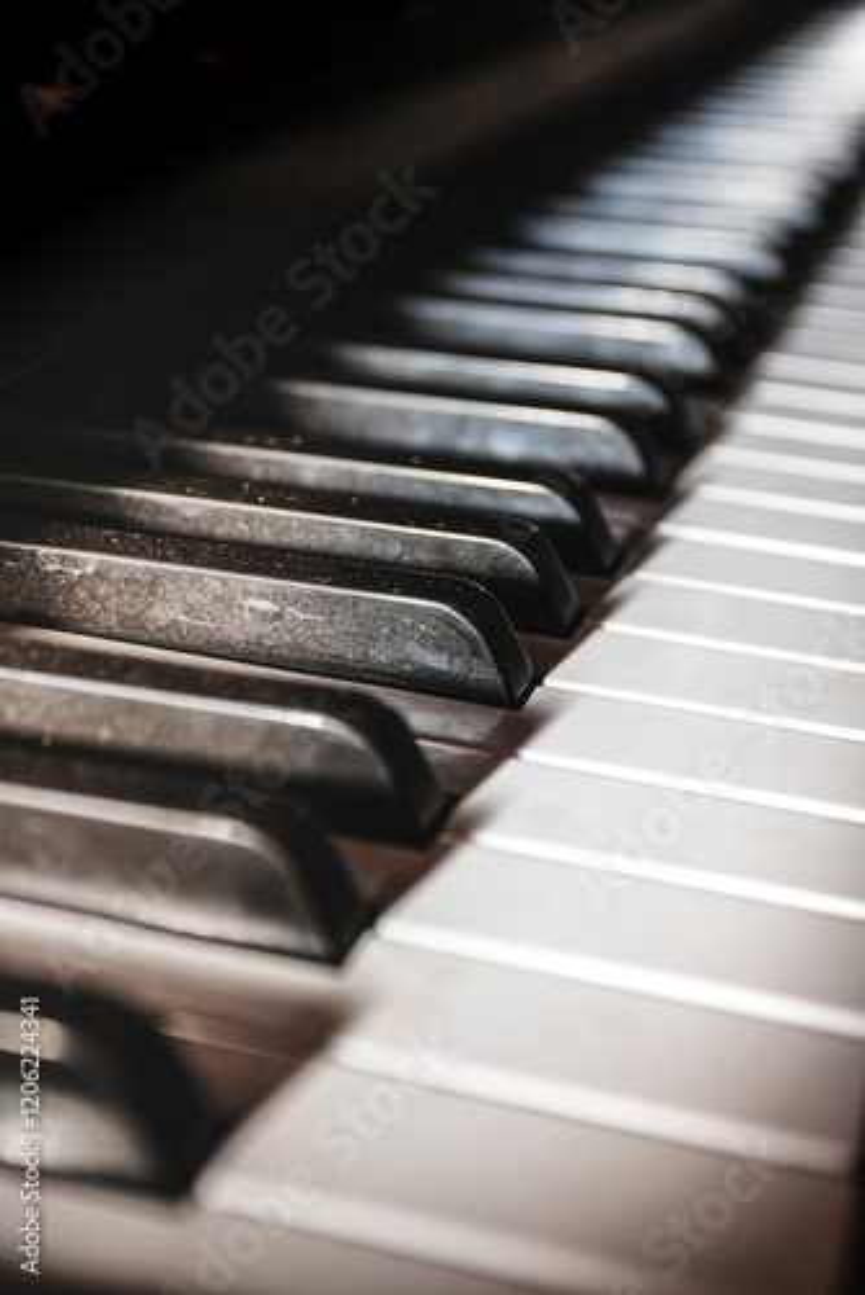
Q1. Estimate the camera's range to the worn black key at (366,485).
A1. 34.2 cm

